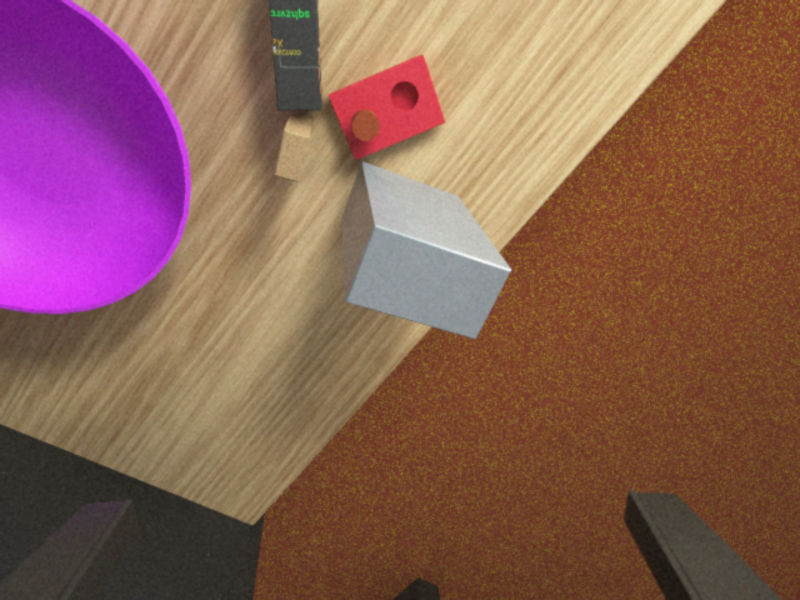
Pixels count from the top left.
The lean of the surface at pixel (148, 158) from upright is 60 deg.
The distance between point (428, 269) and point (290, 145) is 0.111 metres.
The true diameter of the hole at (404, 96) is 0.019 metres.
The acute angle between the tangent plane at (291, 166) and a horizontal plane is 0 deg.
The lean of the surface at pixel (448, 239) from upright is 0 deg.
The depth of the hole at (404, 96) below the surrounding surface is 0.008 metres.
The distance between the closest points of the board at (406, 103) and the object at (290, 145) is 0.016 metres.
